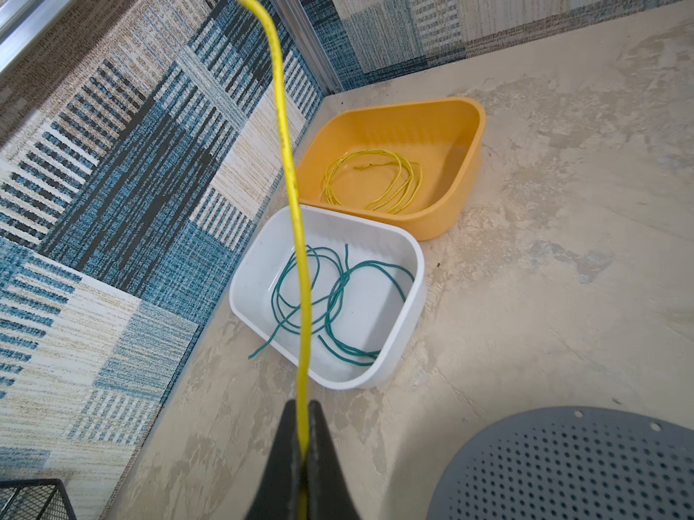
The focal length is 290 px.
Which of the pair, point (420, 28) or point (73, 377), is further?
point (420, 28)

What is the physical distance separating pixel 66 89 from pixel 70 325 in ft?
0.95

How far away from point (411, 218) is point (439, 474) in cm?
21.3

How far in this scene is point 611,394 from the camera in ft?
0.81

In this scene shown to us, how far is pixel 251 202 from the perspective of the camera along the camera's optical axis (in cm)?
55.9

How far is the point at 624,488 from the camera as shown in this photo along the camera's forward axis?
17.5cm

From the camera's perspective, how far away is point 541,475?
0.19m

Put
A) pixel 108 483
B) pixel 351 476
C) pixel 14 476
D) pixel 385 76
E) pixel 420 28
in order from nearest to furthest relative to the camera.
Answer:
1. pixel 351 476
2. pixel 14 476
3. pixel 108 483
4. pixel 420 28
5. pixel 385 76

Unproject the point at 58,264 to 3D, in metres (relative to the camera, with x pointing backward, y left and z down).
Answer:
(-0.333, 0.378, 0.005)

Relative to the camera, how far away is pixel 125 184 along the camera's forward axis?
0.38 metres

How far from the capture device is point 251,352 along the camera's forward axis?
0.41 m

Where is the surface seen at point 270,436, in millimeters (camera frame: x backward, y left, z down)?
(-339, 92, 194)

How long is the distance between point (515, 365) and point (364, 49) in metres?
0.58

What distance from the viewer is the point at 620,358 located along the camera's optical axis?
0.830 ft

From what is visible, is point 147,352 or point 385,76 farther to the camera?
point 385,76

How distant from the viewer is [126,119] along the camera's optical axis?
0.37 m

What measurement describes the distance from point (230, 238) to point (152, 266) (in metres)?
0.14

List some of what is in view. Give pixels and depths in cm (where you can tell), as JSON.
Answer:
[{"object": "yellow coil", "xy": [329, 182], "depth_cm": 47.7}, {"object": "orange bin", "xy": [469, 157], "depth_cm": 31.2}, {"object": "white bin", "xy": [413, 310], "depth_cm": 28.4}, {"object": "green cable", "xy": [338, 290]}, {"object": "loose yellow cable", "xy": [293, 203]}]
